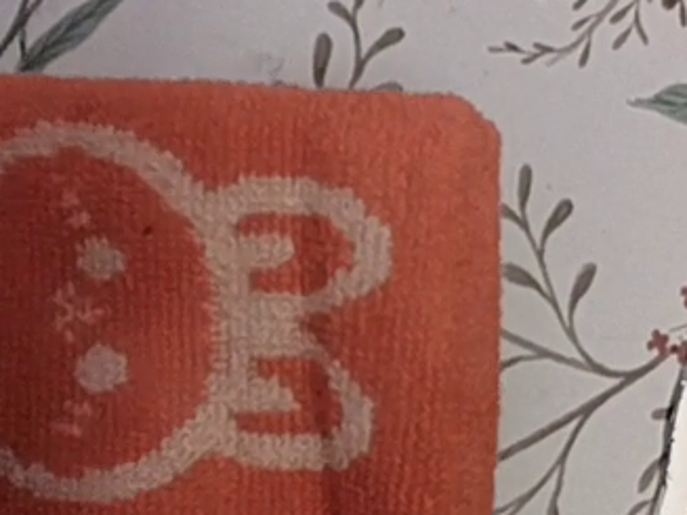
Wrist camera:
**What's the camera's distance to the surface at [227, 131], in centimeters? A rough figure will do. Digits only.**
9

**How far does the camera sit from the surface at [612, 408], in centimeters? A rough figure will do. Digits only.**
11

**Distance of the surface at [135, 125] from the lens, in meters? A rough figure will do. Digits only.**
0.09

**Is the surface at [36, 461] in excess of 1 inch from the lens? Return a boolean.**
True

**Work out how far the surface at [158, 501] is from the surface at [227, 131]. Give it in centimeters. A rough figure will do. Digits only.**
5

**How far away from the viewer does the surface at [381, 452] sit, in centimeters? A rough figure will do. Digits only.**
9

